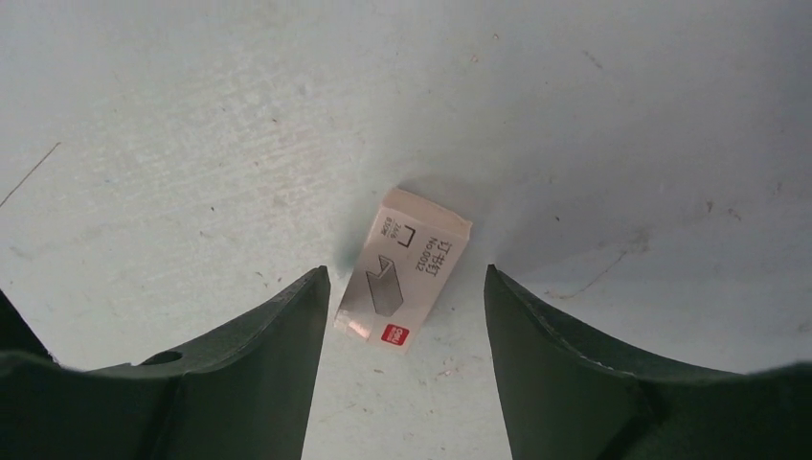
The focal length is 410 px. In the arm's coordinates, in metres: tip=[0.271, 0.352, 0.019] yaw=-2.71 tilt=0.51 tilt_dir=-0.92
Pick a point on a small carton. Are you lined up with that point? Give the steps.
Small carton: at (418, 237)
Going straight down, the gripper lands at: (405, 276)
Gap right in the picture ≈ 0.005 m
Gap up in the picture ≈ 0.021 m
Picture right, in the arm's axes = (cos(yaw), sin(yaw)) = (cos(-2.71), sin(-2.71)) = (-0.908, -0.418)
Picture up, in the arm's axes = (-sin(yaw), cos(yaw)) = (0.418, -0.908)
Move = gap right · picture right + gap up · picture up = 0.005 · (-0.908, -0.418) + 0.021 · (0.418, -0.908) = (0.004, -0.021) m
New position = tip + move = (0.271, 0.352) + (0.004, -0.021) = (0.275, 0.331) m
Distance to move = √(0.004² + (-0.021)²) = 0.021 m
Lined up (within 0.02 m)? 0.021 ≥ 0.02, so no
